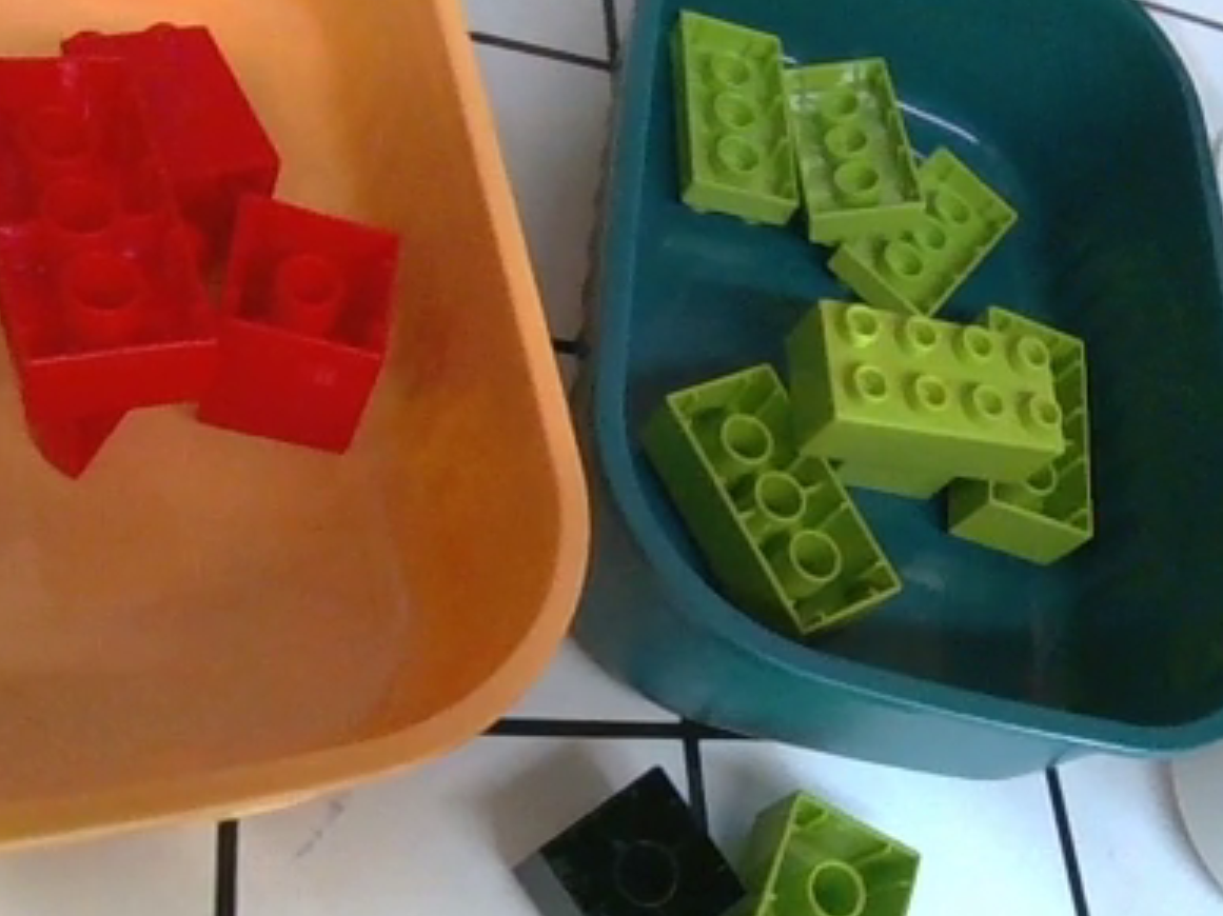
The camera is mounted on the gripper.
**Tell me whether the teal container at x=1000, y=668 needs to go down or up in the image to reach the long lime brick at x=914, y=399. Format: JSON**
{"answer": "up"}

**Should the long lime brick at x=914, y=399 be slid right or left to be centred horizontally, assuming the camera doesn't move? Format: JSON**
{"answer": "left"}

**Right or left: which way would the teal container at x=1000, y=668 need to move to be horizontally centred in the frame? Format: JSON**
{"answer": "left"}

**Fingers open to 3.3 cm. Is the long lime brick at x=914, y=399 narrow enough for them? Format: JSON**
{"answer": false}

